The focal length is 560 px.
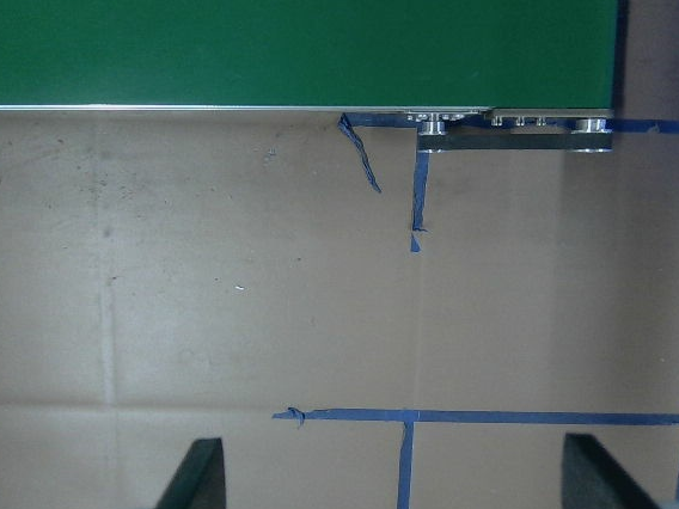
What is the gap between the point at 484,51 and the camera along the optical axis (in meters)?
0.349

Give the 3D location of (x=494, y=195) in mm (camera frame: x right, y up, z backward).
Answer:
(121, 46, -433)

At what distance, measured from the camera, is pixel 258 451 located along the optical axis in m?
0.470

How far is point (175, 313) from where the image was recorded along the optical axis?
45.1 cm

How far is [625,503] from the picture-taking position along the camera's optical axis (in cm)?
11.1

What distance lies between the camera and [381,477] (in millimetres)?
473

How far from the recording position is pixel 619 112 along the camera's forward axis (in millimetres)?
421

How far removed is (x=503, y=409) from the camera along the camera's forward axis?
1.516ft

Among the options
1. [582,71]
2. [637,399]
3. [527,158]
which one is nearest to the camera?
[582,71]

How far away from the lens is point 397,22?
347 millimetres

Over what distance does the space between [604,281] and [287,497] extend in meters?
0.319

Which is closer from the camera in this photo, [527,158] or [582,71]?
[582,71]

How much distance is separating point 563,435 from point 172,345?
1.093ft

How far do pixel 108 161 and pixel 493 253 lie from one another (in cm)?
30.9

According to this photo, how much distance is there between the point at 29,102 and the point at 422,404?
0.363m

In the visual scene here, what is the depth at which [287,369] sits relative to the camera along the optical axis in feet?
1.502

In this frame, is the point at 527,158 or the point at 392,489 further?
the point at 392,489

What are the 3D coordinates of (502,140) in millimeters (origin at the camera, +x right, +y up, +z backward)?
(109, 76, -368)

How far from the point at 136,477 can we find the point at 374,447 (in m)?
0.203

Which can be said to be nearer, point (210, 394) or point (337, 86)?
point (337, 86)

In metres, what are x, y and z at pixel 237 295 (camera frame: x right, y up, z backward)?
(-0.082, -0.033, -0.448)

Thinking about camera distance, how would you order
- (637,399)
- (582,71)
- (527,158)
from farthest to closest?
(637,399) > (527,158) > (582,71)

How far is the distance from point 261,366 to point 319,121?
202mm
